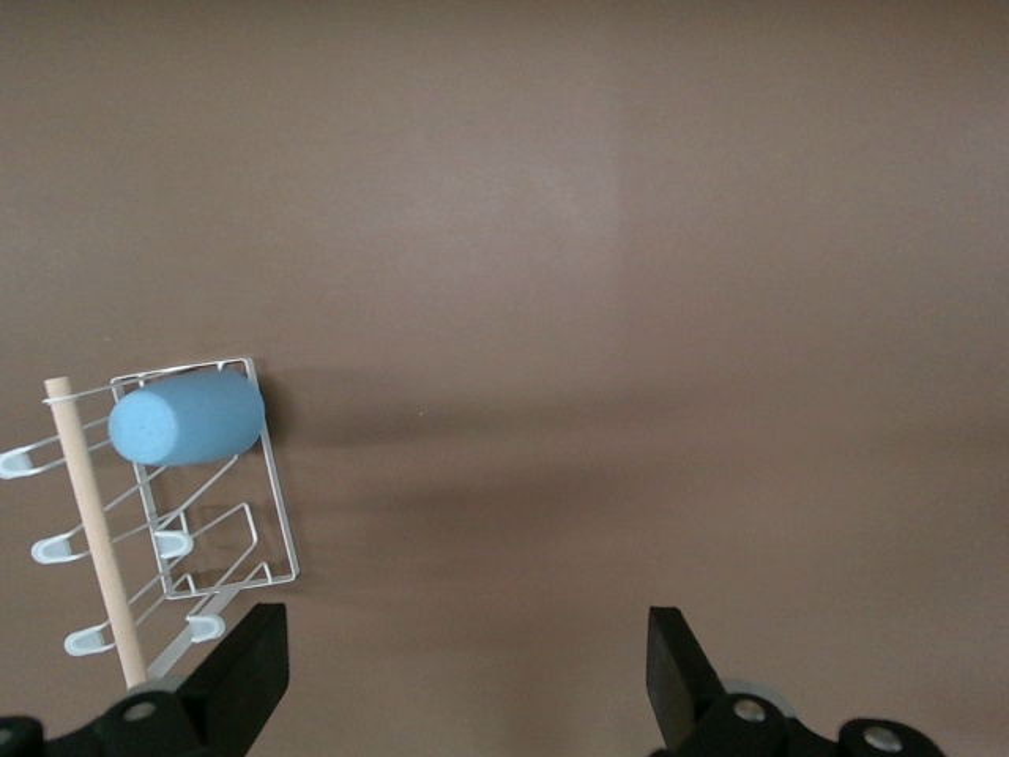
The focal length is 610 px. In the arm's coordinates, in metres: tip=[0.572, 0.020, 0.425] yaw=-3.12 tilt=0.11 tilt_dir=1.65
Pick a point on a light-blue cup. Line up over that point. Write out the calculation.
Light-blue cup: at (191, 418)
Spot straight below the gripper: (496, 364)
Error right in the image ≈ -0.222 m
Error up in the image ≈ -0.014 m
Image right, in the arm's axes = (cos(yaw), sin(yaw)) = (cos(-3.12), sin(-3.12)) = (-1.000, -0.022)
Image up, in the arm's axes = (-sin(yaw), cos(yaw)) = (0.022, -1.000)
Move = error right · image right + error up · image up = -0.222 · (-1.000, -0.022) + (-0.014) · (0.022, -1.000) = (0.222, 0.019) m
Goal = tip + move = (0.572, 0.020) + (0.222, 0.019) = (0.794, 0.039) m
Distance to move = √(0.222² + 0.019²) = 0.223 m
Lined up already (within 0.02 m)? 0.223 ≥ 0.02, so no
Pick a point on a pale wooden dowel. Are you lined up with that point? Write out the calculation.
Pale wooden dowel: at (57, 387)
Spot straight below the gripper: (496, 364)
Error right in the image ≈ -0.288 m
Error up in the image ≈ 0.019 m (as if seen from straight overhead; perspective puts the point's pixel below the landing spot)
Image right, in the arm's axes = (cos(yaw), sin(yaw)) = (cos(-3.12), sin(-3.12)) = (-1.000, -0.022)
Image up, in the arm's axes = (-sin(yaw), cos(yaw)) = (0.022, -1.000)
Move = error right · image right + error up · image up = -0.288 · (-1.000, -0.022) + 0.019 · (0.022, -1.000) = (0.288, -0.013) m
Goal = tip + move = (0.572, 0.020) + (0.288, -0.013) = (0.860, 0.007) m
Distance to move = √(0.288² + (-0.013)²) = 0.288 m
Lined up (within 0.02 m)? 0.288 ≥ 0.02, so no
